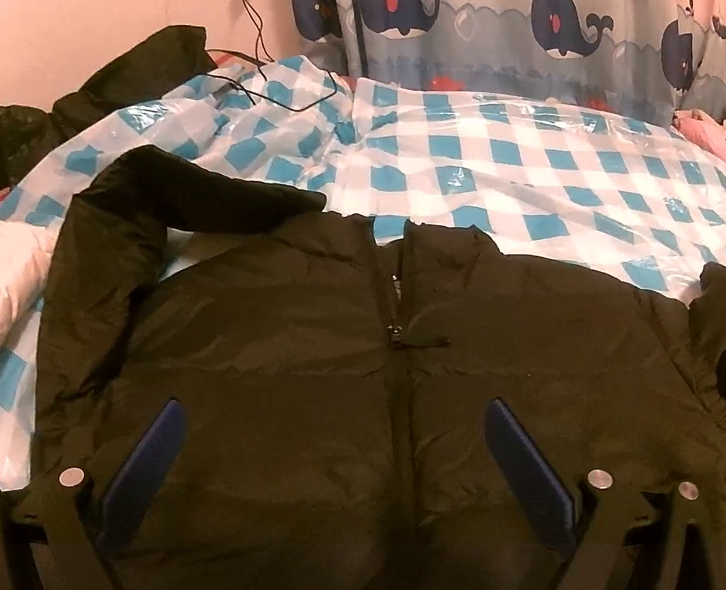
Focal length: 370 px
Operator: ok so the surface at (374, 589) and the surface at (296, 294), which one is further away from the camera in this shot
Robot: surface at (296, 294)
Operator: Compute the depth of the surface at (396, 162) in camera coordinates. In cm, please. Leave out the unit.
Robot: 58.7
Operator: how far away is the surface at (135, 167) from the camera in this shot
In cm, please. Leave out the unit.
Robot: 27.9
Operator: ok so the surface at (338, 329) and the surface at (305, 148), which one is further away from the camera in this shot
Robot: surface at (305, 148)
